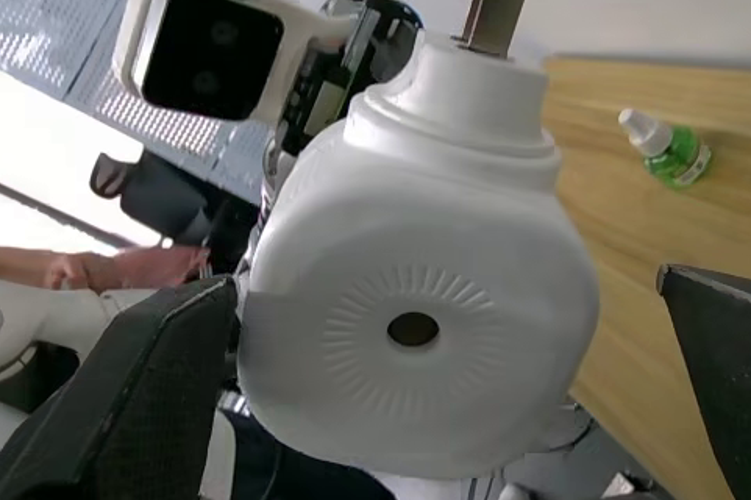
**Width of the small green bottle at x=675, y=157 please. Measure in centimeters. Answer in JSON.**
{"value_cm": 4.3}

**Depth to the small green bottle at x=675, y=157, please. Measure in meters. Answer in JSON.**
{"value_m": 0.510}

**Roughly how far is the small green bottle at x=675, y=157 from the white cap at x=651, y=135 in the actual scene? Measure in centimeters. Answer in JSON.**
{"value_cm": 3.2}

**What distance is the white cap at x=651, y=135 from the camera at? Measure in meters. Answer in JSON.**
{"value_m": 0.500}

